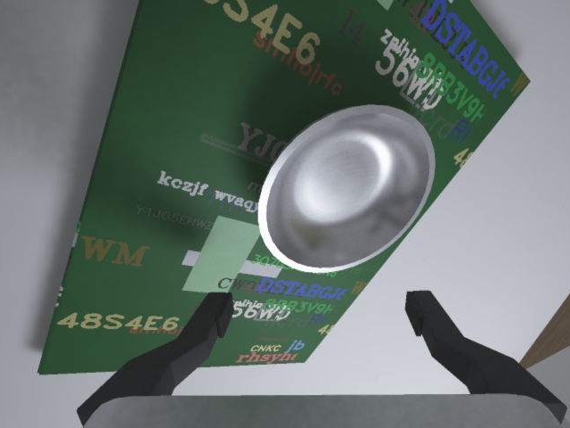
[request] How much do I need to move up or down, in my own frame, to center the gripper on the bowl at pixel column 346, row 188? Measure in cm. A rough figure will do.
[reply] Up by 4 cm.
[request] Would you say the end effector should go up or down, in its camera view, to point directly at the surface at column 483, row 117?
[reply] Up.
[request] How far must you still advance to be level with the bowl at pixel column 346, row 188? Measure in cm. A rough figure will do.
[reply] 3 cm.
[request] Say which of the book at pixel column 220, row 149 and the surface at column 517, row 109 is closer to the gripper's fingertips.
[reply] The book at pixel column 220, row 149.
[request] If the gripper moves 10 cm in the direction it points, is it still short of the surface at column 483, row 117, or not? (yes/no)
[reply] No.
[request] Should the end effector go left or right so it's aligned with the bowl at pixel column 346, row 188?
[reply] Right.
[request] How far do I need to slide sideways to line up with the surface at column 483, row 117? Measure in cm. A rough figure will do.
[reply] Right by 9 cm.
